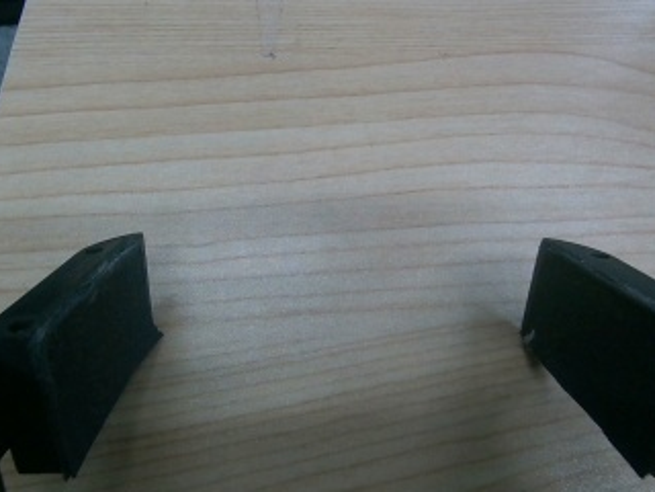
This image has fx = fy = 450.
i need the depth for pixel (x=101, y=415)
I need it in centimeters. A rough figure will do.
Pixel (x=101, y=415) lies at roughly 7 cm from the camera.

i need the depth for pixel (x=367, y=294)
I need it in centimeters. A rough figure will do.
Pixel (x=367, y=294) lies at roughly 11 cm from the camera.

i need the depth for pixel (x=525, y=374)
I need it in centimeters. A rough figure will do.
Pixel (x=525, y=374) lies at roughly 10 cm from the camera.

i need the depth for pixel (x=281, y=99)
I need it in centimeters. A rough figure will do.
Pixel (x=281, y=99) lies at roughly 13 cm from the camera.

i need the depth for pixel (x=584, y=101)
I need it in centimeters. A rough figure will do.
Pixel (x=584, y=101) lies at roughly 14 cm from the camera.

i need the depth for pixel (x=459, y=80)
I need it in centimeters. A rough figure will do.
Pixel (x=459, y=80) lies at roughly 14 cm from the camera.

